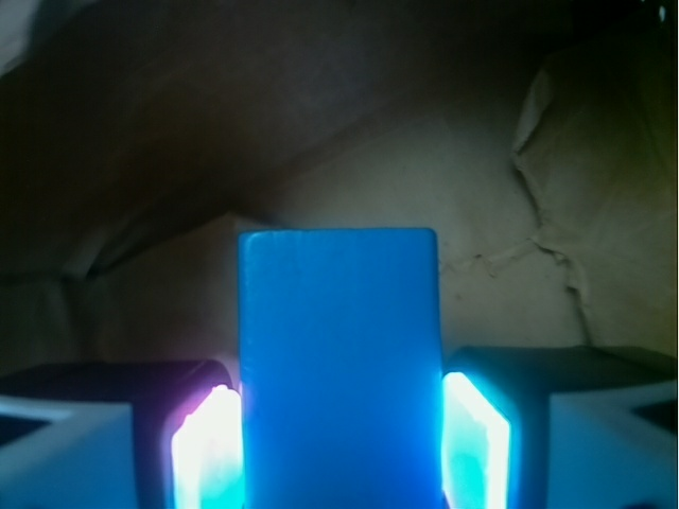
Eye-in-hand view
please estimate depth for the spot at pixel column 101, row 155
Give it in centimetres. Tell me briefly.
11.0 centimetres or so.
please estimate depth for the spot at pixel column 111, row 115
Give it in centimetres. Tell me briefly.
10.1 centimetres or so.
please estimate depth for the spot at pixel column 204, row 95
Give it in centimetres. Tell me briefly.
11.4 centimetres or so.
